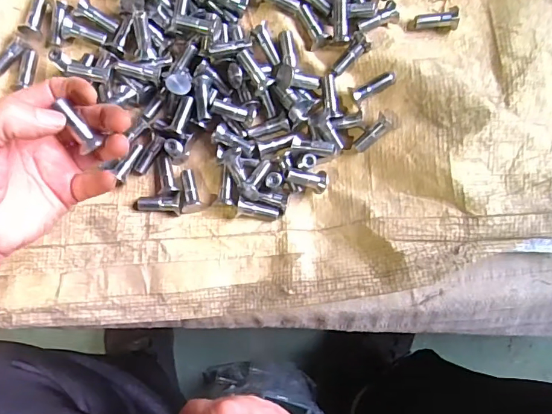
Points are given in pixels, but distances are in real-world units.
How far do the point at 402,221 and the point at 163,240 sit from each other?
0.187 m

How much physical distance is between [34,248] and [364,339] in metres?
0.435

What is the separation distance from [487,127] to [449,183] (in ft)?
0.173

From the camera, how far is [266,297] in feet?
1.142

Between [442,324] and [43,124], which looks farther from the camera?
[442,324]

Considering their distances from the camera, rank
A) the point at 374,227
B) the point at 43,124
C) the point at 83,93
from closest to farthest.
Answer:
1. the point at 43,124
2. the point at 83,93
3. the point at 374,227

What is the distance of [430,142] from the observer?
0.355 metres

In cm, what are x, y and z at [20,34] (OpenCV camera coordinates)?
(-21.3, -14.4, 36.3)

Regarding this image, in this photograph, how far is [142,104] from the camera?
369 mm

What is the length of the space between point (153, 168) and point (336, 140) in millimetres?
155

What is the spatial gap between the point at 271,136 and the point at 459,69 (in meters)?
0.167

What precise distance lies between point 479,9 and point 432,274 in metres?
0.246

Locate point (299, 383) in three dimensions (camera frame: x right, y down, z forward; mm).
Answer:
(33, 247, 621)

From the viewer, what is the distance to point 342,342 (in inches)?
25.12

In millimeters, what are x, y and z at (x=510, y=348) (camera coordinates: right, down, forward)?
(363, 220, 701)

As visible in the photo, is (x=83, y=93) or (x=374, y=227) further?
(x=374, y=227)

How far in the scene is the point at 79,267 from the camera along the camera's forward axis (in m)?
0.344

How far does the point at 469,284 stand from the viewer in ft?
1.259

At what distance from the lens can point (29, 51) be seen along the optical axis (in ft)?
1.206

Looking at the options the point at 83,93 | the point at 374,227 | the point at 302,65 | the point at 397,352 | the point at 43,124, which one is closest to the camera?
the point at 43,124

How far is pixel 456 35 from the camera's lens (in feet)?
1.308

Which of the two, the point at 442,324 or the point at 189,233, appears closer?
the point at 189,233

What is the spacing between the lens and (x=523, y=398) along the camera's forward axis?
0.339 meters
